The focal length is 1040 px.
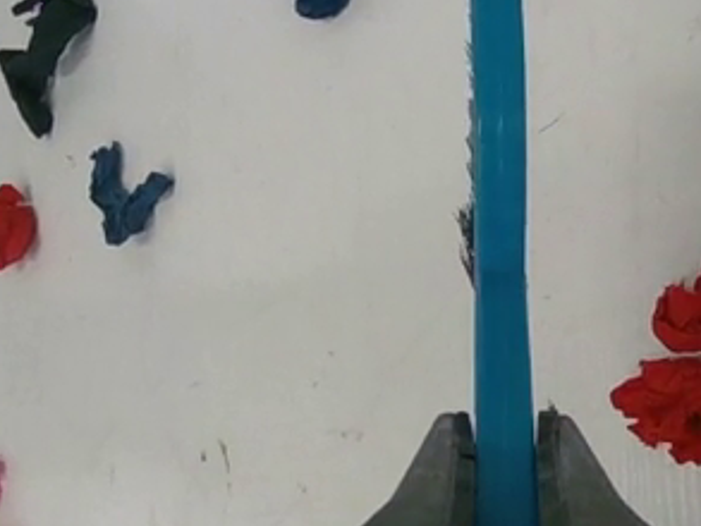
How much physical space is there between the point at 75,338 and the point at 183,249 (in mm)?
104

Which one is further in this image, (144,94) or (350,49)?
(144,94)

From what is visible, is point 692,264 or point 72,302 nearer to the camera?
point 692,264

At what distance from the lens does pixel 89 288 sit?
0.60 metres

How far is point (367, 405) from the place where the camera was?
44.5 cm

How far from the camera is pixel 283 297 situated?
488mm

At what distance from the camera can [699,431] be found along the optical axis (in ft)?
1.05

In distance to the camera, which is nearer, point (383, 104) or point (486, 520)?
point (486, 520)

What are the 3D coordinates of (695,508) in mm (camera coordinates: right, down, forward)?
(116, 83, 334)

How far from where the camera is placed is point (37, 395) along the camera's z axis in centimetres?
63.0

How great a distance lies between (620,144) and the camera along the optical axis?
36.8 cm

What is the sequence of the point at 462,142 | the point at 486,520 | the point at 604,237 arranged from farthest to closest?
1. the point at 462,142
2. the point at 604,237
3. the point at 486,520

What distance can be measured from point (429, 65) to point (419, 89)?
1.1cm

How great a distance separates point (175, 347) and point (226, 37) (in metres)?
0.16

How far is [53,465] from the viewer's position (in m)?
0.61

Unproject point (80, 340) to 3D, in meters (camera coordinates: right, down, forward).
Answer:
(-0.149, 0.043, 0.603)

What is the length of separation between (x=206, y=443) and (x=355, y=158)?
162mm

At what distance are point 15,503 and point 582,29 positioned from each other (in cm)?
44.3

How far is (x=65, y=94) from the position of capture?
0.63 metres

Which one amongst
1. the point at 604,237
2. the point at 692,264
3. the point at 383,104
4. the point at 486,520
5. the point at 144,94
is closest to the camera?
the point at 486,520

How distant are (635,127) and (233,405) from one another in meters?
0.24

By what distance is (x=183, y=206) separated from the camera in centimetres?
54.8

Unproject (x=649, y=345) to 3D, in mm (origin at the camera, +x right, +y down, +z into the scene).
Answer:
(104, 28, 352)
